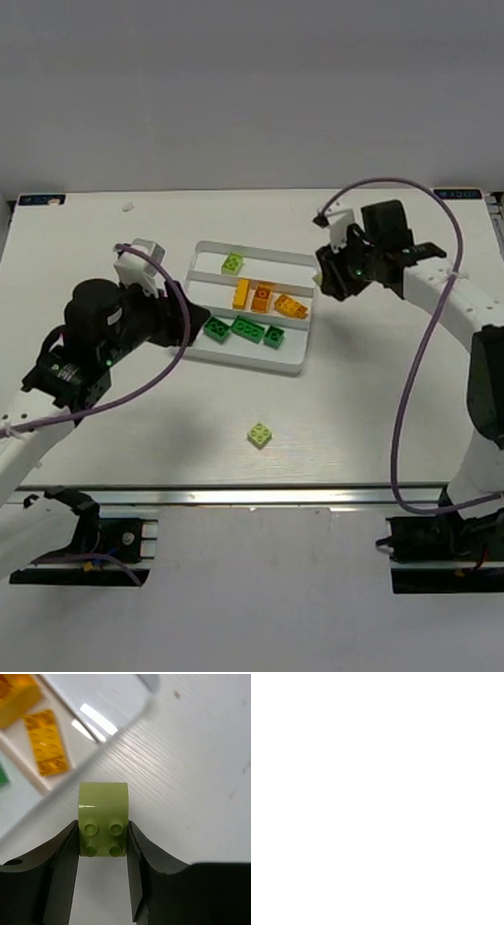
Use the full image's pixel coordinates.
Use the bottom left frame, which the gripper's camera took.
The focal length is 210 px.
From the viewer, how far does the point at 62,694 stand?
0.214 m

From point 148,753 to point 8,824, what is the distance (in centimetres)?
18.0

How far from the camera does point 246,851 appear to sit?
247 mm

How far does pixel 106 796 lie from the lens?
0.413 ft

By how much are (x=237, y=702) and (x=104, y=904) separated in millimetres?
276

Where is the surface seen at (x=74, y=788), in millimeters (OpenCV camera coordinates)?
(-58, -12, 230)

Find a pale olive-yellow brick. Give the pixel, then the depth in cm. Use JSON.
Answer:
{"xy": [103, 805], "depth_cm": 12.4}

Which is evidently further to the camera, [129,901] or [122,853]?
[129,901]

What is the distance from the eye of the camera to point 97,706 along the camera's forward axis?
0.218 m

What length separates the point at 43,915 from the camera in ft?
0.226

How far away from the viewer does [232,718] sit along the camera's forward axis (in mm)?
228

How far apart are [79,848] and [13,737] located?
0.161 m

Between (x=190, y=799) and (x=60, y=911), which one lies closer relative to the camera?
(x=60, y=911)

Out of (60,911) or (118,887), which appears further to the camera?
(118,887)

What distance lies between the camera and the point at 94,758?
8.80 inches

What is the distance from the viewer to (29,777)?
0.222 metres

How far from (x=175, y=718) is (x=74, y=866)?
0.188 metres

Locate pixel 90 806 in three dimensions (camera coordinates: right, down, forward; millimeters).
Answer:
(-21, 4, 123)
